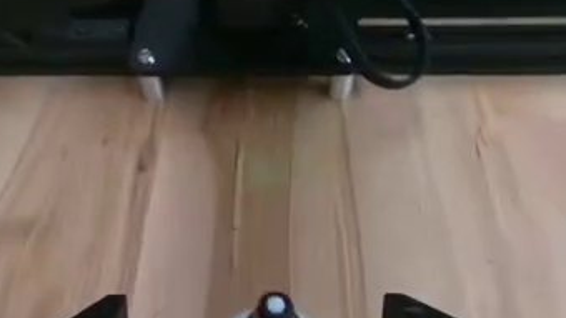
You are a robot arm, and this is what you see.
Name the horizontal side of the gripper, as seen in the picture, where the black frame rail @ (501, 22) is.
right
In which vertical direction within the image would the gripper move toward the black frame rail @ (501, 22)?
up
